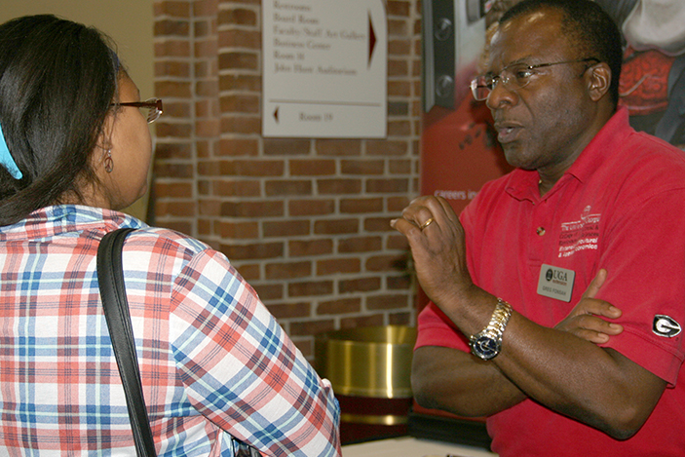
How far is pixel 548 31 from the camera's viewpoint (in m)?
1.45

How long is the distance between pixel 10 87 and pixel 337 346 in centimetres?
151

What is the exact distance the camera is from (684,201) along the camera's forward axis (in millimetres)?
1211

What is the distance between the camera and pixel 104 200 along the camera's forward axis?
0.95 m

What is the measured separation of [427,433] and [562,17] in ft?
4.13

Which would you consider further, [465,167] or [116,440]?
[465,167]

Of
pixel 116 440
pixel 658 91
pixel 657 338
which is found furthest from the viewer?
pixel 658 91

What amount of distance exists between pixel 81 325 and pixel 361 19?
2556 millimetres

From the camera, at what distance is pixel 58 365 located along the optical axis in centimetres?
82

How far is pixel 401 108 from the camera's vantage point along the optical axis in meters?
3.28

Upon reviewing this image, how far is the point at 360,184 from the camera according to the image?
126 inches

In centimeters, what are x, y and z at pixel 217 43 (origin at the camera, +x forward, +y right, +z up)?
(293, -54, 80)

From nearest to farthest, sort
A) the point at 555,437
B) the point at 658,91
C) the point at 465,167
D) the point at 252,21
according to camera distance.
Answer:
the point at 555,437 < the point at 658,91 < the point at 465,167 < the point at 252,21

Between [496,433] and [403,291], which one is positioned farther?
[403,291]

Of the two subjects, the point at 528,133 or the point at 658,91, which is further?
the point at 658,91

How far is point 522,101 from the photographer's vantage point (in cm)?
148

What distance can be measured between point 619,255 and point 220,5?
215cm

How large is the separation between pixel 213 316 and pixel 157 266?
0.30 feet

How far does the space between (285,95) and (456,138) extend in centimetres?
96

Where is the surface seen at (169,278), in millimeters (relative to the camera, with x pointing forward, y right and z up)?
(818, -209, -60)

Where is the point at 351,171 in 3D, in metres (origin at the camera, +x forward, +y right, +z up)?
(3.16, 0.04, 0.26)

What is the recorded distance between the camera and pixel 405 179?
3.32 meters

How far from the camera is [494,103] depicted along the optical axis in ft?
4.99
